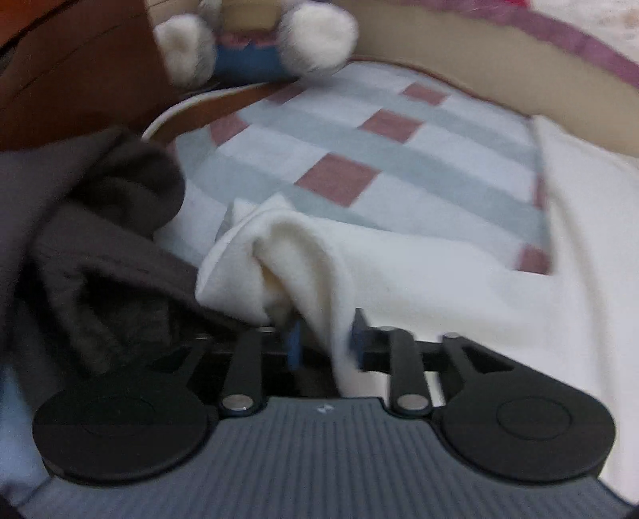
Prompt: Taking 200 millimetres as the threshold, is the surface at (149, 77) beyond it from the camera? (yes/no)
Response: Yes.

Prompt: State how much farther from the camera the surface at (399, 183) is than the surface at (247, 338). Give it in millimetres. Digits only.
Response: 221

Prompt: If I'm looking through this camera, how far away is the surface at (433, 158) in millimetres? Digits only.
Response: 343

